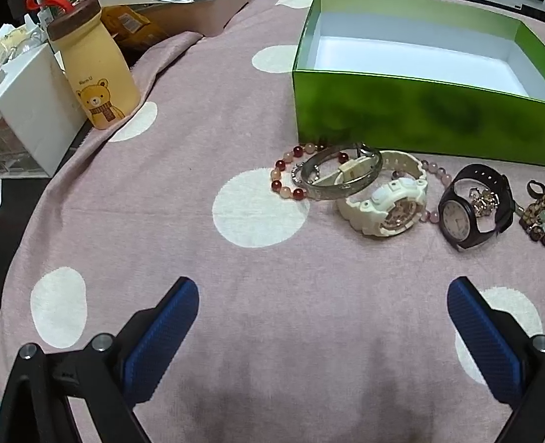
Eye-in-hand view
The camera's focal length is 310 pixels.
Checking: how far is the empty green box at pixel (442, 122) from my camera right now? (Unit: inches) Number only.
7.6
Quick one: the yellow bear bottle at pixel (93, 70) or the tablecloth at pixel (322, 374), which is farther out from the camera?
yellow bear bottle
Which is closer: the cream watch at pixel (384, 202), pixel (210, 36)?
cream watch at pixel (384, 202)
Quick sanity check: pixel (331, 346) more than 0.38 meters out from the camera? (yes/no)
No
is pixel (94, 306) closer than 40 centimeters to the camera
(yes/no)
Yes
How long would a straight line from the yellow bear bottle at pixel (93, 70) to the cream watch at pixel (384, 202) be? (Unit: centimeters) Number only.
29.6
